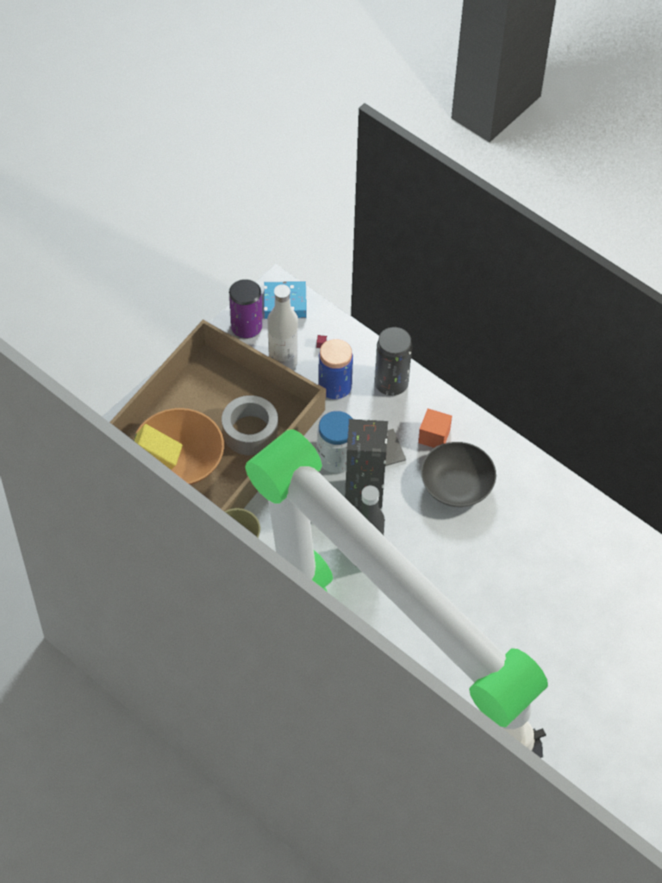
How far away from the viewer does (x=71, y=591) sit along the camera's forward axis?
354.1 centimetres

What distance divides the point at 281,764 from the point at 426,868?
0.356 metres

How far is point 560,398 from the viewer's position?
12.589 ft

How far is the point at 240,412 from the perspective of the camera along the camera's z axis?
11.473ft

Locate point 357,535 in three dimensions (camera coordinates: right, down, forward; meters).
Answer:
(0.042, 0.151, 2.848)

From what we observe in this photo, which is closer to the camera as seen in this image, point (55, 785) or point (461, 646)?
point (461, 646)

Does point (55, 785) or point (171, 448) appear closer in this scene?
point (171, 448)

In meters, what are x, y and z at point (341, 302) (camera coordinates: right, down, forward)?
(0.027, -0.351, 4.451)

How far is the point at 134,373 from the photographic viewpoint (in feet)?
14.181

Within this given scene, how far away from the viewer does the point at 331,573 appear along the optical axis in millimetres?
3188

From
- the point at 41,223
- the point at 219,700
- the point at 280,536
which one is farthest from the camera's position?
the point at 41,223

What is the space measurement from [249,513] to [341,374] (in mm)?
361

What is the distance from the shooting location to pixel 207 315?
442.3cm

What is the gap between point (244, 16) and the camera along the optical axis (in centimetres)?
499.6

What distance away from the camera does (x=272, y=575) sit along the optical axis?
8.930 ft

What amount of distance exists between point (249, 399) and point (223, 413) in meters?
0.060

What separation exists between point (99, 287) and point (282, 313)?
115.0cm
